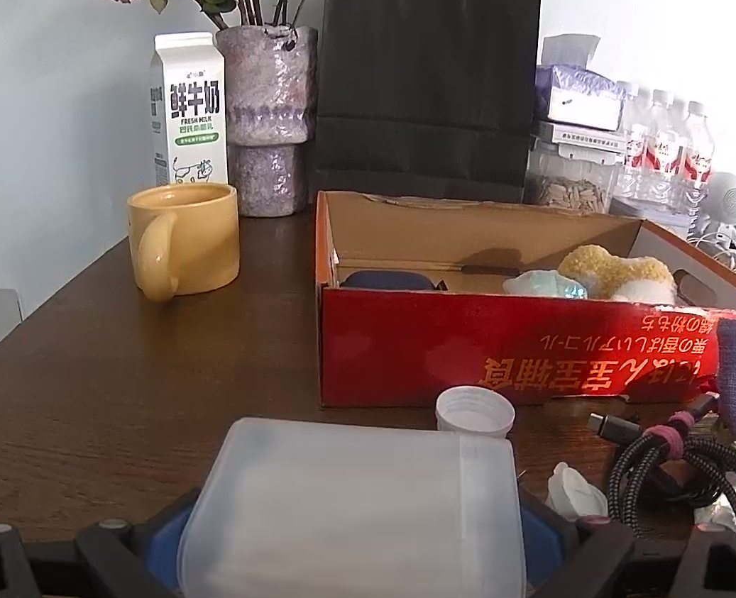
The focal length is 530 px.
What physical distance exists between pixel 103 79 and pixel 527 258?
64.1 centimetres

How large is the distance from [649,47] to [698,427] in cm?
65.2

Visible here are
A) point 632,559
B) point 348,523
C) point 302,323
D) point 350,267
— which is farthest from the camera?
point 350,267

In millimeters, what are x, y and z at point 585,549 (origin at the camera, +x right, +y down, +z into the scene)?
(39, 43, 81)

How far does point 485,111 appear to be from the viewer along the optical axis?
0.59 m

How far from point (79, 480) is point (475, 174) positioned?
0.54 metres

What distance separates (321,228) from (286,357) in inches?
3.53

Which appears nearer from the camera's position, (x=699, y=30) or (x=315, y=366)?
(x=315, y=366)

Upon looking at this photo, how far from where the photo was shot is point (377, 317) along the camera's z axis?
0.26 m

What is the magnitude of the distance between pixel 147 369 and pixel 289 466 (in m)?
0.22

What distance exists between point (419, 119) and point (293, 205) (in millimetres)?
189

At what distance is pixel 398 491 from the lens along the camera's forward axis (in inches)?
4.76

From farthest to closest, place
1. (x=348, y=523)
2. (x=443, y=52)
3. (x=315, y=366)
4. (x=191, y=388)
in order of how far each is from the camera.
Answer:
(x=443, y=52) > (x=315, y=366) > (x=191, y=388) > (x=348, y=523)

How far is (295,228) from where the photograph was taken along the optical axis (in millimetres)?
606

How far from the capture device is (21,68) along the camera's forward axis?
0.66 metres

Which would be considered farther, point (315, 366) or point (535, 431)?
point (315, 366)

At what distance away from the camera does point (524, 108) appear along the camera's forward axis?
0.58 metres

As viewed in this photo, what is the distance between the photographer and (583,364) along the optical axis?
28.3cm

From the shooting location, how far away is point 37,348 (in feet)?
1.08

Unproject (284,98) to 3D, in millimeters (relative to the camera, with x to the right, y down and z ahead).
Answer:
(-95, -238, 587)

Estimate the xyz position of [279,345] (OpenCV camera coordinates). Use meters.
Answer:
(-0.059, 0.031, 0.349)

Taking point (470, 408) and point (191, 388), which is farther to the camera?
point (191, 388)

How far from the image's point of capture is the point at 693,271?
0.41 metres
